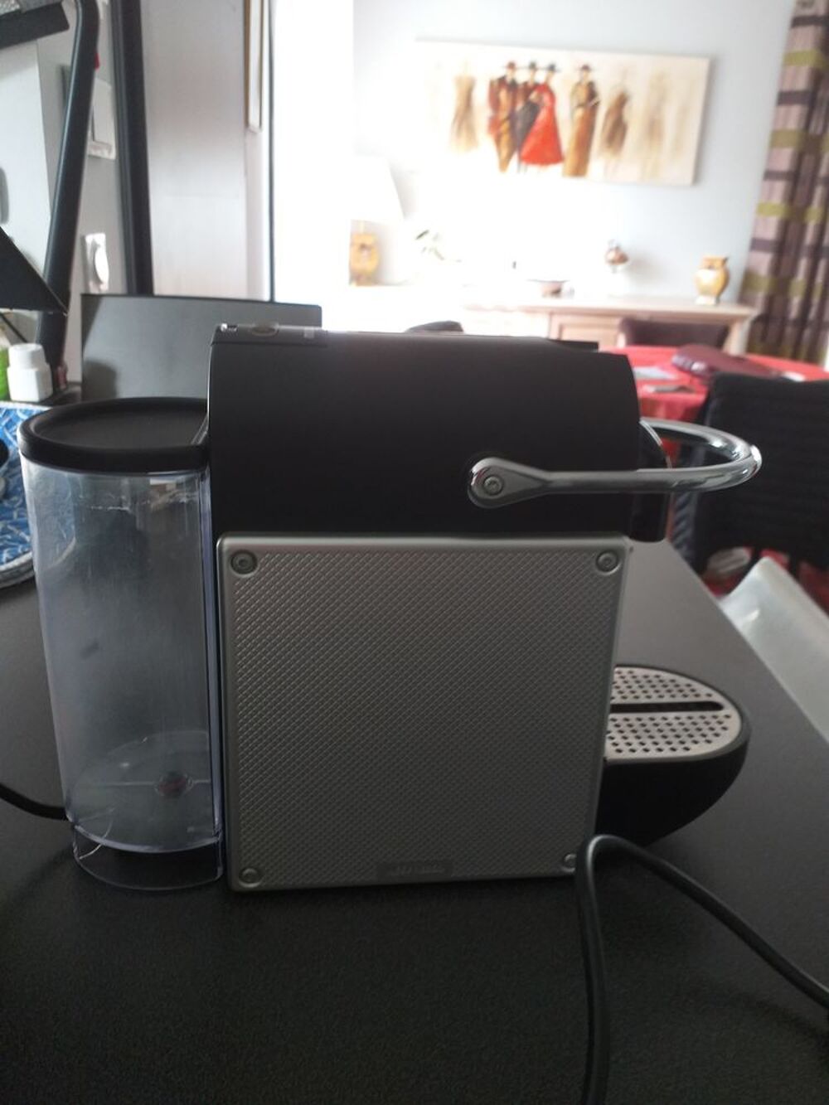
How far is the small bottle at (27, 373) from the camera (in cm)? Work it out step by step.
Edges: (30, 343), (31, 404)
Real size ≈ 7.4 cm
Size in the image = √((31 − 30)² + (404 − 343)²) = 61 px
Focal length ≈ 830 px
Depth = focal length × real size ÷ size in the image = 830 × 7.4 ÷ 61 = 100.7 cm
